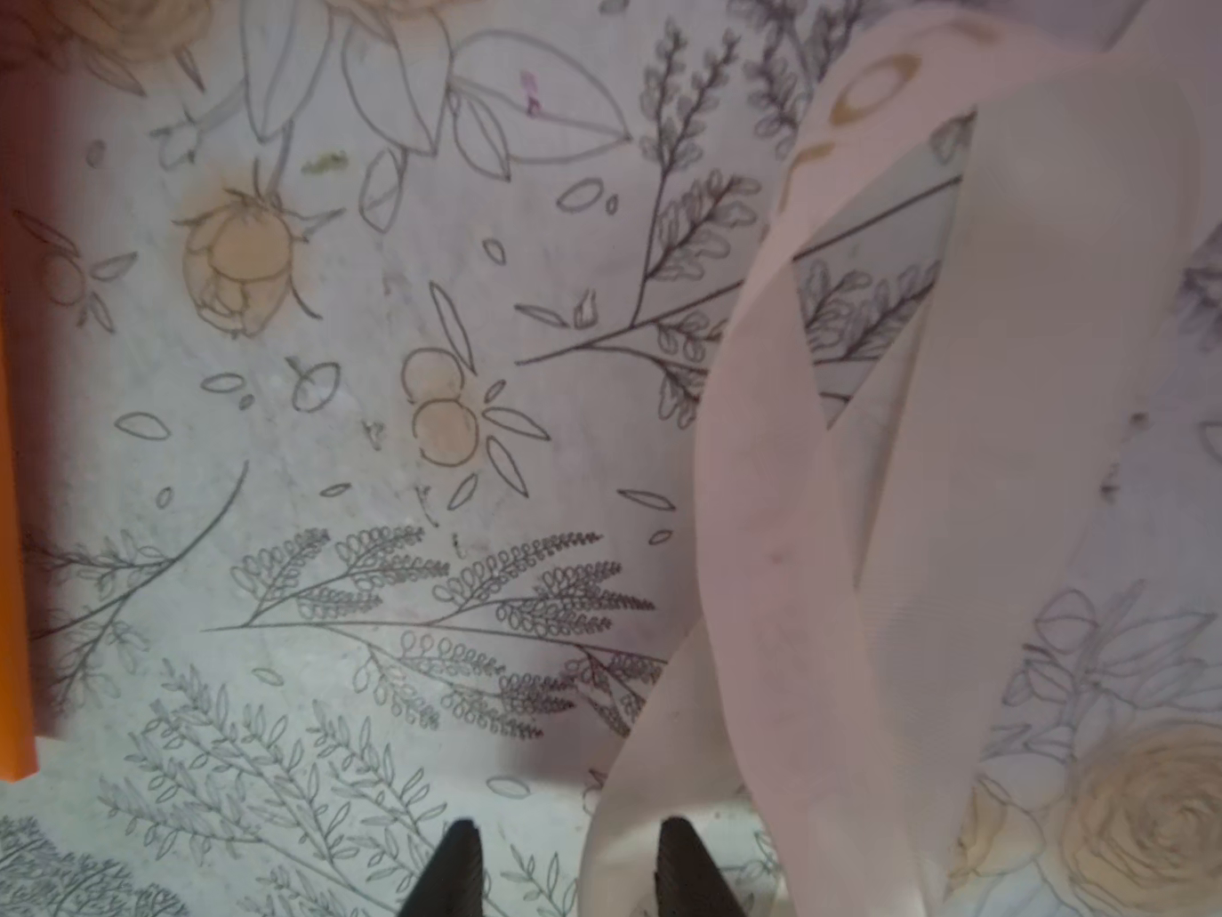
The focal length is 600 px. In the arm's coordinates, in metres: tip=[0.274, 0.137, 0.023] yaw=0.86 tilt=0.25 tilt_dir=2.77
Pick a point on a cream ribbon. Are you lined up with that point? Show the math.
Cream ribbon: at (1063, 176)
Spot straight below the gripper: (570, 791)
Offset right in the picture ~ 0.065 m
Offset up in the picture ~ 0.094 m
Picture right, in the arm's axes = (cos(yaw), sin(yaw)) = (cos(0.86), sin(0.86)) = (0.652, 0.758)
Picture up, in the arm's axes = (-sin(yaw), cos(yaw)) = (-0.758, 0.652)
Move = offset right * picture right + offset up * picture up = 0.065 * (0.652, 0.758) + 0.094 * (-0.758, 0.652) = (-0.029, 0.111) m
New position = tip + move = (0.274, 0.137) + (-0.029, 0.111) = (0.245, 0.248) m
Distance to move = sqrt((-0.029)**2 + 0.111**2) = 0.115 m
Lined up (within 0.02 m)? 0.115 >= 0.02, so no
